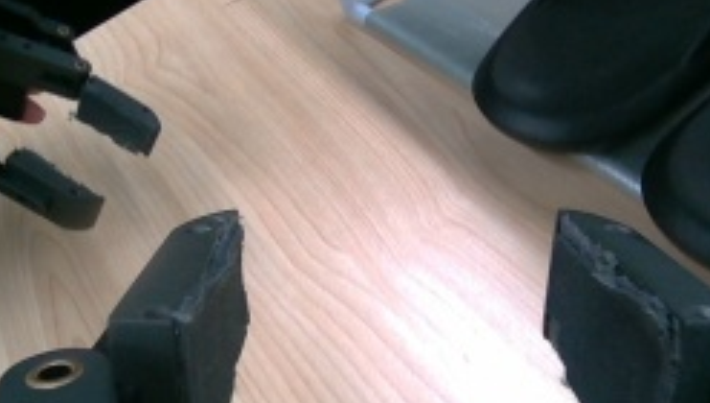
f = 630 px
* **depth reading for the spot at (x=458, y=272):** 0.277 metres
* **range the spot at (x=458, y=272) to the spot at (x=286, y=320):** 0.081 metres
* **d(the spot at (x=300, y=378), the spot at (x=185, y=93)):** 0.220 metres
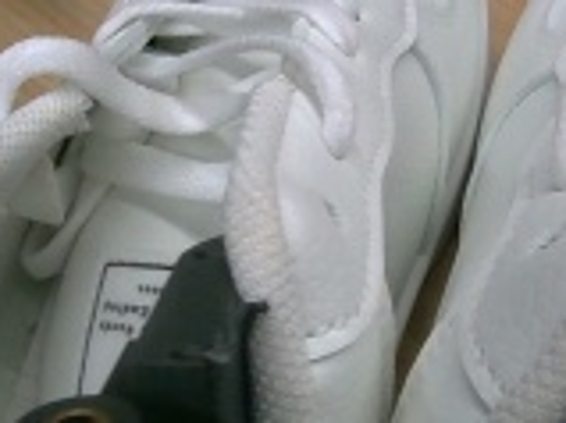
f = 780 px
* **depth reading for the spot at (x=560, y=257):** 0.085 metres
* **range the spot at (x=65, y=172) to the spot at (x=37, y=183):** 0.014 metres
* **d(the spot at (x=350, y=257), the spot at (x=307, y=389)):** 0.020 metres
